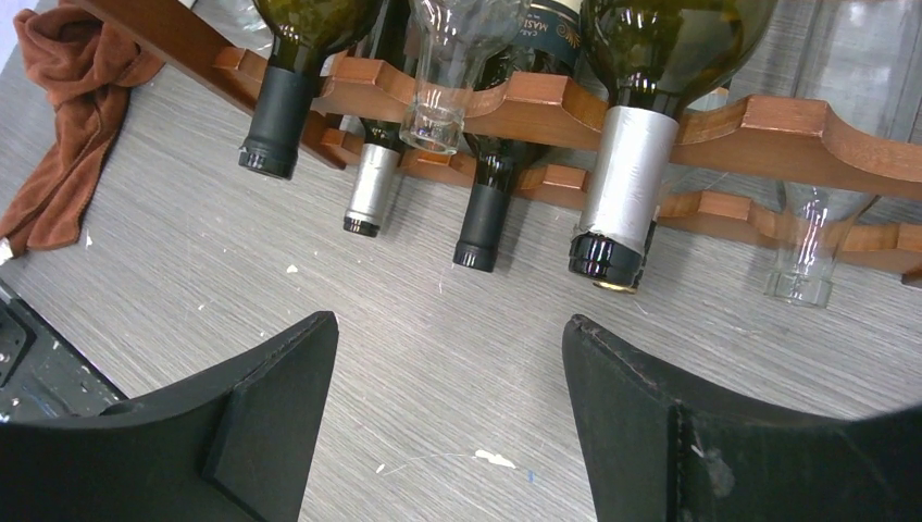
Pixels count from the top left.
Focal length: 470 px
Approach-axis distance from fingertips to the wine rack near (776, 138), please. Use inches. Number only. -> 3
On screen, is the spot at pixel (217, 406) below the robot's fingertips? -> yes
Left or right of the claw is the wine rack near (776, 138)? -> right
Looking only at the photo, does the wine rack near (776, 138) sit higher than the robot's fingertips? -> yes
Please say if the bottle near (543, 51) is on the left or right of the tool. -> right
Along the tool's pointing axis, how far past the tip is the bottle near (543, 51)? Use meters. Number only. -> 0.20
